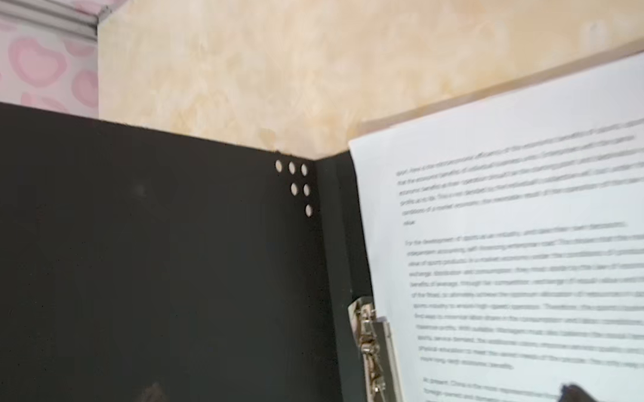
Prompt: What distance separates the surface at (203, 324) from the camera? Report lengths in mm. Leave out the unit.
Response: 237

Prompt: Where along the depth axis is the surface at (130, 370), counting from the camera? Report lengths in mm. Leave out the unit.
Response: 206

Prompt: What distance separates the surface at (378, 395) from the camera? Report lengths in mm. Leave out the unit.
Response: 285

Prompt: Is it the surface at (312, 165) or the surface at (148, 262) that's farther from the camera?
Response: surface at (312, 165)

Prompt: Which of the surface at (131, 261) and the surface at (311, 79) is at the front, depth-wise?
Response: surface at (131, 261)

Prompt: If I drew a straight line from the surface at (131, 261) to the surface at (312, 165), how long would it be? Report lengths in mm. Leave out the unit.
Response: 155

Prompt: what's the real distance the surface at (148, 262) to the surface at (311, 79)
Report lengths in mm. Leave out the unit.
Response: 190

